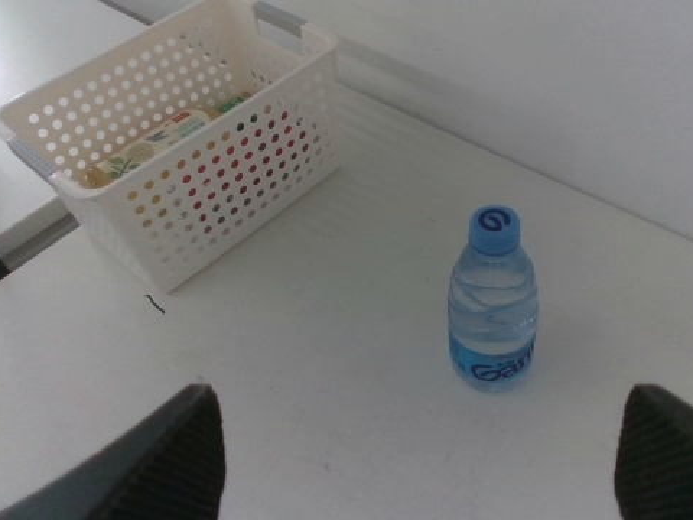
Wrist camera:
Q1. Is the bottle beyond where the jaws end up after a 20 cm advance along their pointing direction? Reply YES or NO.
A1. YES.

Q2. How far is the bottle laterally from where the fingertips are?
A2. From here, 6.4 cm to the right.

